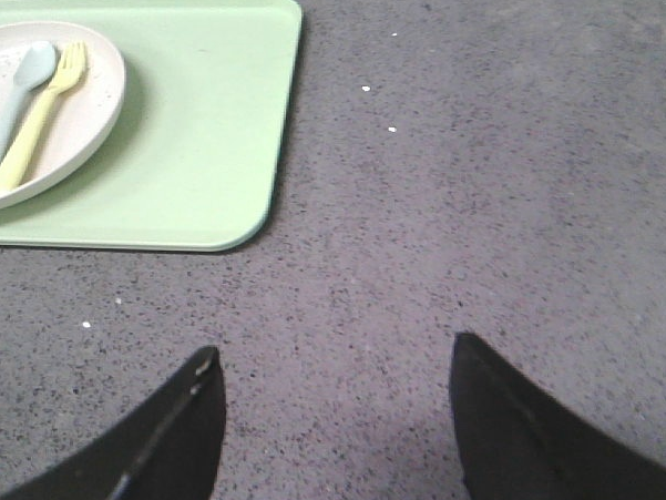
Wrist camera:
What's the depth of point (553, 385) in this frame, in mm?
Answer:
283mm
What's the straight distance from point (153, 63) over to point (325, 467), in mm?
Answer:
342mm
What distance separates point (553, 385) from point (177, 258), in mm?
Answer:
226mm
From the camera's point of view, how much farther is point (153, 63) than point (167, 463), in mm?
Answer:
364mm
How far from point (592, 23) is point (167, 463), in mm?
Answer:
477mm
Need the closer of point (177, 258) and point (325, 467) to the camera.
Answer:
point (325, 467)
I'm trying to figure out if point (592, 23) or point (407, 171) is closer to the camera. Which?
Answer:
point (407, 171)
